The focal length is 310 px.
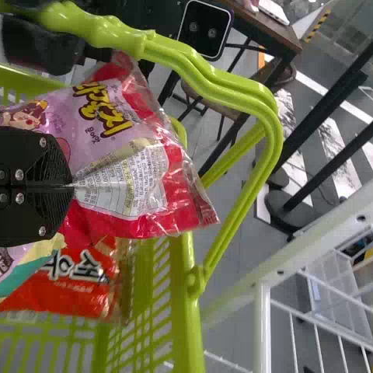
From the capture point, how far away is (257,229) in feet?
6.079

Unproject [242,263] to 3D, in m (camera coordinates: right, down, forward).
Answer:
(0.296, 0.409, 1.630)

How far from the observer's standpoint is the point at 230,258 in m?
1.619

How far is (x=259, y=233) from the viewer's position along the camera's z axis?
1845 mm

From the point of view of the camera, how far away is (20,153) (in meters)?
0.127

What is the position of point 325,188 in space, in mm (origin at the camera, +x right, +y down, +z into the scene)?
(1176, 16, 2621)

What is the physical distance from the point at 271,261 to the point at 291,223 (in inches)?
71.81

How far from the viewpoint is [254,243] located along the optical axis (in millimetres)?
1764

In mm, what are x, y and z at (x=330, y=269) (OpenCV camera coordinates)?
(830, 479, 1789)

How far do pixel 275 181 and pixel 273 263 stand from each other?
6.676 feet

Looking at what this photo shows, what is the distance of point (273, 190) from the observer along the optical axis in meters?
2.189

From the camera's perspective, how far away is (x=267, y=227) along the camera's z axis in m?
1.907

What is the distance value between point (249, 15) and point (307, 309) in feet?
4.800

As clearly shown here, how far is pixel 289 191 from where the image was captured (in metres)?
2.274

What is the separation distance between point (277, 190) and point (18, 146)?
2.209 metres

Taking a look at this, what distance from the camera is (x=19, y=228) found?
5.16 inches
